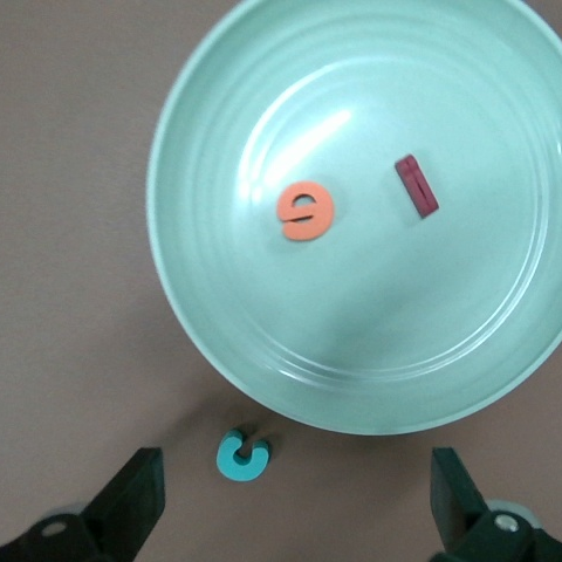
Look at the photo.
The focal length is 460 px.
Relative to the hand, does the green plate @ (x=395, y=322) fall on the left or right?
right
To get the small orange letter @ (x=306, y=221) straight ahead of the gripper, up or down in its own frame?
up
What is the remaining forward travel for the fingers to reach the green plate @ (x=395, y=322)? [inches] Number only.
2.2
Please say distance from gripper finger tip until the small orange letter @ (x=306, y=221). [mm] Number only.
100
